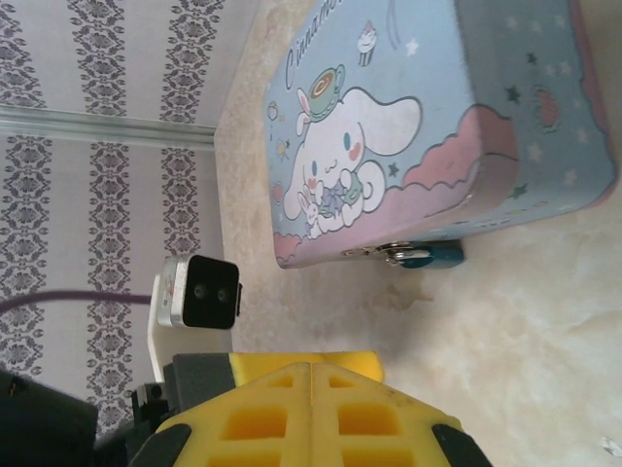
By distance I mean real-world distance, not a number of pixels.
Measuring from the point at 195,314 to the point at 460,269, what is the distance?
152 mm

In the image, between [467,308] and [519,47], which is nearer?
[519,47]

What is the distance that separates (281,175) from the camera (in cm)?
24.4

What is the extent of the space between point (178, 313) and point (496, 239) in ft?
0.569

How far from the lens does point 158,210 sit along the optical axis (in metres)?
0.778

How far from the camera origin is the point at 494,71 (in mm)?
115

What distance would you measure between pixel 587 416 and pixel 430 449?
13.8 centimetres

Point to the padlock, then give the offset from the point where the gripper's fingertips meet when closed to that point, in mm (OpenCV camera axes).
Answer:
[439,256], offset (64, -26, 100)

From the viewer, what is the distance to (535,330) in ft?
0.559

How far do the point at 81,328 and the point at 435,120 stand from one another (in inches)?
28.44

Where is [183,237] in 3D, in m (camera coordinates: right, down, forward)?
(-0.261, 0.000, 0.780)

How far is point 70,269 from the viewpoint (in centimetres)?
68.0

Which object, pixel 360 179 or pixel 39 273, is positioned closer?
pixel 360 179

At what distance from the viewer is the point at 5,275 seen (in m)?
0.638

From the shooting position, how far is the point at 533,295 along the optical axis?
17.1cm

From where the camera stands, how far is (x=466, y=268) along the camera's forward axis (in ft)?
0.676

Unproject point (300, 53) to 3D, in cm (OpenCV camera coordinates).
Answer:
(-0.6, -10.2, 21.2)

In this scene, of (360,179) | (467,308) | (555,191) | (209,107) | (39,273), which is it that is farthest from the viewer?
(209,107)
